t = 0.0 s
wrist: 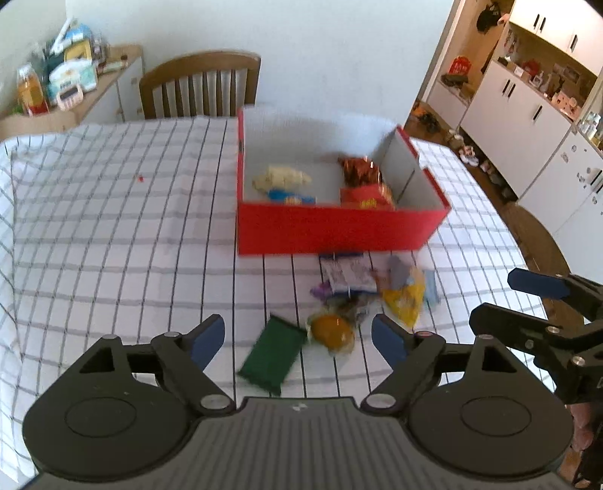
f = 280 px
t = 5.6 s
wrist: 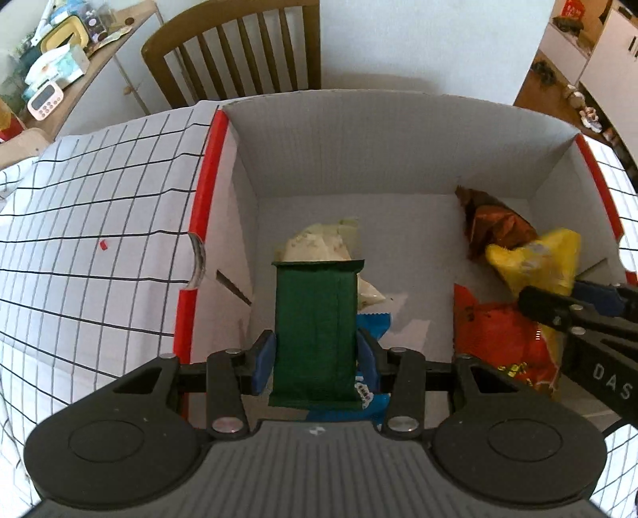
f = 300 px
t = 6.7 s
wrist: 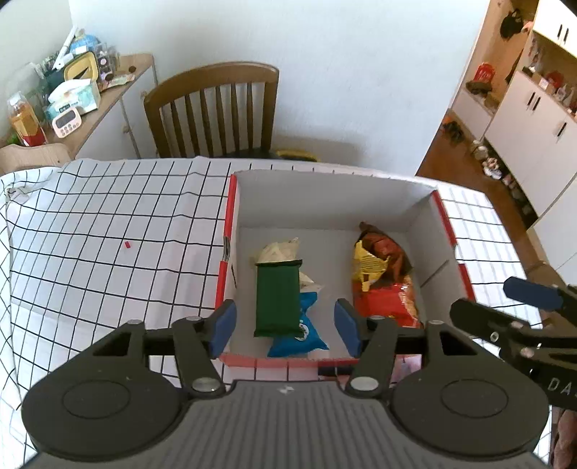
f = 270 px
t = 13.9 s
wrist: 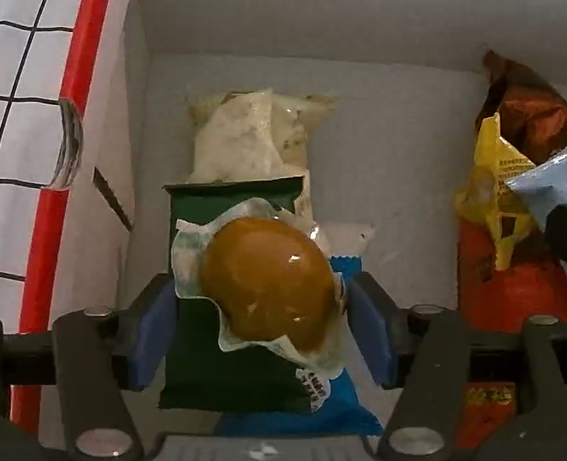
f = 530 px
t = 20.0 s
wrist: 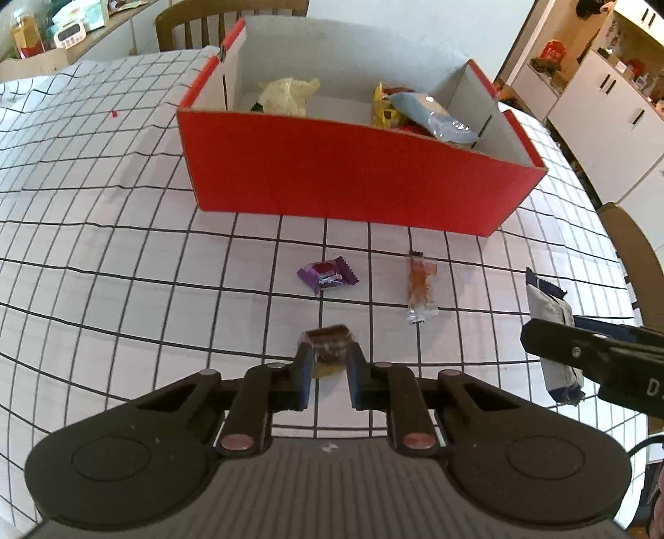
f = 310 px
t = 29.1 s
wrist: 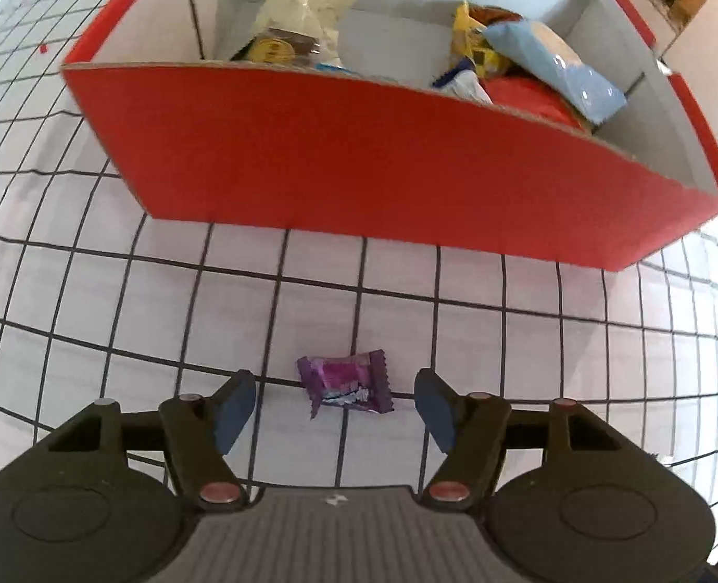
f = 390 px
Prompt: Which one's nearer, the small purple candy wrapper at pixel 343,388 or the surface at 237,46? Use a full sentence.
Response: Of the small purple candy wrapper at pixel 343,388 and the surface at 237,46, the lower depth value goes to the small purple candy wrapper at pixel 343,388.

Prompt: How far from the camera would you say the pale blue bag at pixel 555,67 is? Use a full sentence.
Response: In this image, the depth of the pale blue bag at pixel 555,67 is roughly 15.3cm.

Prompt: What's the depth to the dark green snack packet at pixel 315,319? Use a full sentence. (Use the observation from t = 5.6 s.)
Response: Along the camera's viewing axis, the dark green snack packet at pixel 315,319 is 15.9cm out.

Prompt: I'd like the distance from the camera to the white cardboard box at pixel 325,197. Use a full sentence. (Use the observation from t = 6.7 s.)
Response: The camera sees the white cardboard box at pixel 325,197 at a depth of 35.6cm.

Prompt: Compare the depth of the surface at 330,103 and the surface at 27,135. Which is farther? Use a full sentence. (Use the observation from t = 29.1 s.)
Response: Of the surface at 330,103 and the surface at 27,135, the camera is farther from the surface at 27,135.

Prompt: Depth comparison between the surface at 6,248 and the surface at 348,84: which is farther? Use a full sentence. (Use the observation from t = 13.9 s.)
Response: Between the surface at 6,248 and the surface at 348,84, the greater distance from the camera belongs to the surface at 348,84.

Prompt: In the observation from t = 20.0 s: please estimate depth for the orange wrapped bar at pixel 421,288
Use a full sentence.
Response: Measured from the camera, the orange wrapped bar at pixel 421,288 is 23.9cm away.

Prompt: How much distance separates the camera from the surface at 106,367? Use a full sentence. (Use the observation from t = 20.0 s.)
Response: Looking through the camera, the surface at 106,367 is about 18.1cm away.

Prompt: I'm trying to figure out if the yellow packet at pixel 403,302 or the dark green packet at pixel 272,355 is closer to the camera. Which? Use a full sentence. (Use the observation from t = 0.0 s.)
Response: Of the yellow packet at pixel 403,302 and the dark green packet at pixel 272,355, the lower depth value goes to the dark green packet.

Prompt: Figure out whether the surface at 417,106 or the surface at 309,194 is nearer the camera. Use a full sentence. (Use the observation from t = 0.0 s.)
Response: Between the surface at 309,194 and the surface at 417,106, the one more in the foreground is the surface at 309,194.

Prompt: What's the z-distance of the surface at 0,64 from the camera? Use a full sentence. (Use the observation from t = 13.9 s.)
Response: Judging by eye, the surface at 0,64 is 26.1cm from the camera.

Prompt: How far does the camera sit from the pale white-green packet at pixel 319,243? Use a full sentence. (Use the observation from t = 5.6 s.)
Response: The distance from the camera to the pale white-green packet at pixel 319,243 is 19.7cm.

